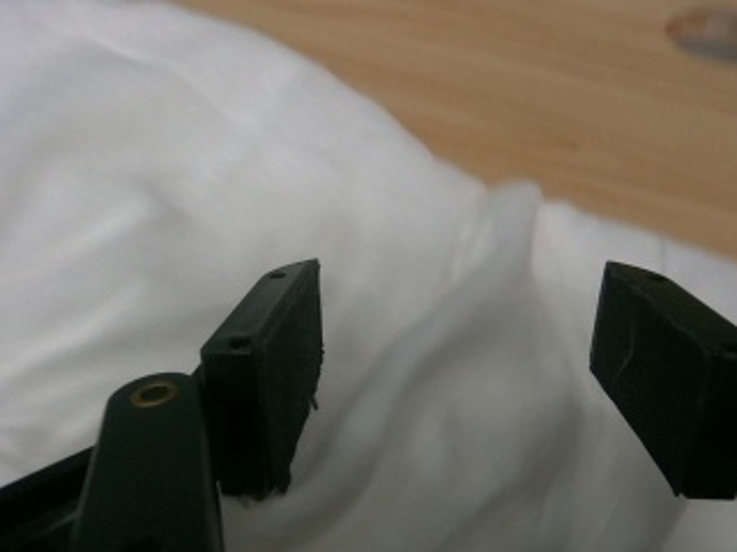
Where along the depth axis is the spot at pixel <537, 343>, counting from the camera?
The estimated depth of the spot at pixel <537, 343> from the camera is 147 millimetres.
Say the depth of the cloth near <95, 208>.
The distance from the camera to the cloth near <95, 208> comes out to 198 millimetres.
Which is nearest the camera out of the spot at pixel <692, 424> and the spot at pixel <652, 267>?
Depth-wise, of the spot at pixel <692, 424> and the spot at pixel <652, 267>, the nearer is the spot at pixel <692, 424>.
What's the depth to the spot at pixel <282, 348>?
The range from the camera to the spot at pixel <282, 348> is 80 millimetres.
Work out how far the spot at pixel <712, 136> is from the camera's viewpoint.
The camera sees the spot at pixel <712, 136> at a depth of 188 millimetres.
